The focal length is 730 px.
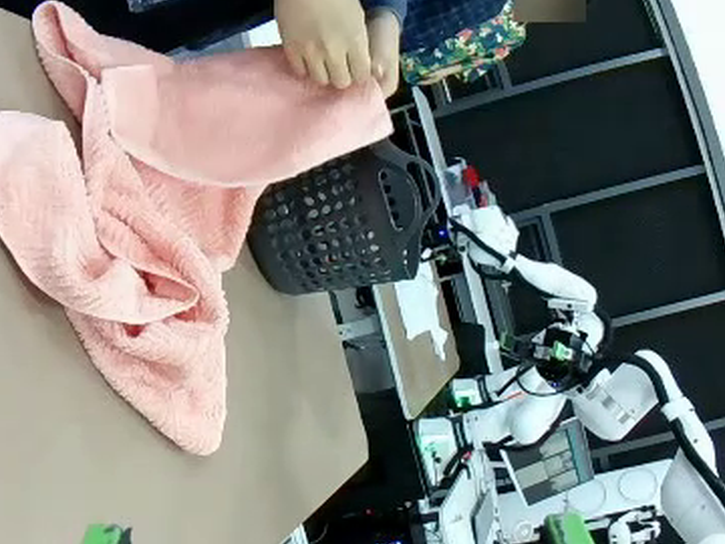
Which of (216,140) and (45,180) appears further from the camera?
(216,140)

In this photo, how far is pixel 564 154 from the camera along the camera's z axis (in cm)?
430.5

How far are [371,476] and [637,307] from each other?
2.584 m

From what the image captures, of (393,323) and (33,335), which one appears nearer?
(33,335)

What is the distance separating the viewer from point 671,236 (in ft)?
13.540

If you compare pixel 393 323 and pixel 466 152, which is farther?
pixel 466 152

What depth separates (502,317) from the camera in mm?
4854

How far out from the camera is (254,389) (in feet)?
2.938

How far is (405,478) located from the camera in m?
2.181

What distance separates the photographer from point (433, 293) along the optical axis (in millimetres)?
2889

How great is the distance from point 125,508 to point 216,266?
0.276m

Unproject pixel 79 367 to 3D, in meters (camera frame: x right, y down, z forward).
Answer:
(-0.236, 0.077, 0.577)

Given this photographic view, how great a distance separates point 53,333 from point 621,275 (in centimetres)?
411.8

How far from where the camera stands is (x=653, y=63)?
407.9 centimetres

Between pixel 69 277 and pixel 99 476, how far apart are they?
0.168m

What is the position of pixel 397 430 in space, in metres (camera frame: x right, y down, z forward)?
(0.109, 0.482, 2.200)

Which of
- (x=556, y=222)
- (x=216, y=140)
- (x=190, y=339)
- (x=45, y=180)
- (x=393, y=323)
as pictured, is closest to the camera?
(x=45, y=180)

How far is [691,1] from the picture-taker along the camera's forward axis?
3761 mm

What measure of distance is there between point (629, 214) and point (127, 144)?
3.985 m

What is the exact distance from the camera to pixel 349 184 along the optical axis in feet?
3.056

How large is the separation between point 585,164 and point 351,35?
3.855 m

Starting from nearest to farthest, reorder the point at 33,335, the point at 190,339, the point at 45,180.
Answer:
the point at 33,335
the point at 45,180
the point at 190,339

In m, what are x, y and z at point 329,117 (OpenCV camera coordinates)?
(-0.033, -0.157, 0.732)
